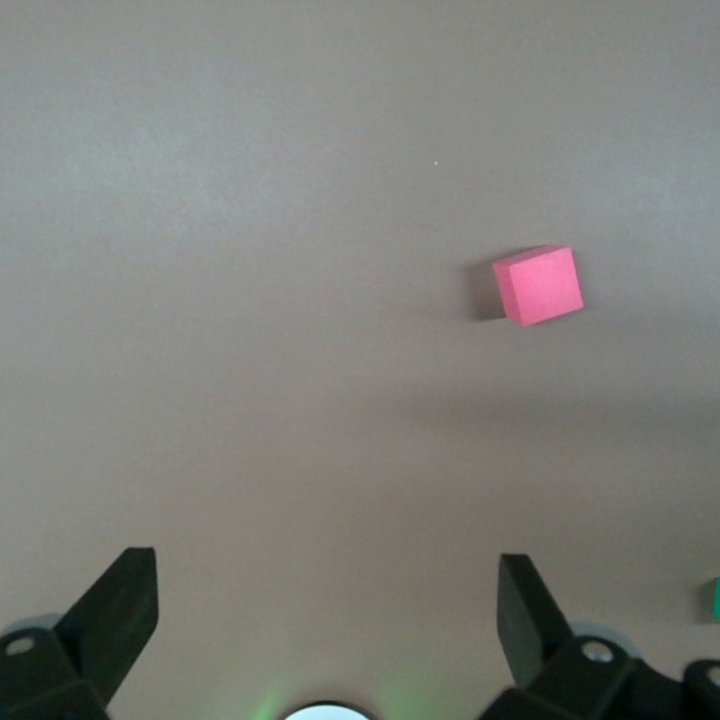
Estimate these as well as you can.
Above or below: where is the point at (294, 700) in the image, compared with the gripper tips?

below

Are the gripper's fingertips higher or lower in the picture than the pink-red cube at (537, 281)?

lower

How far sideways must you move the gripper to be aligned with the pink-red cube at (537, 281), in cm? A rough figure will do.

right: 17 cm

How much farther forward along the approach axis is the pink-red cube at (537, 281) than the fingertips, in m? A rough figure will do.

approx. 0.38 m

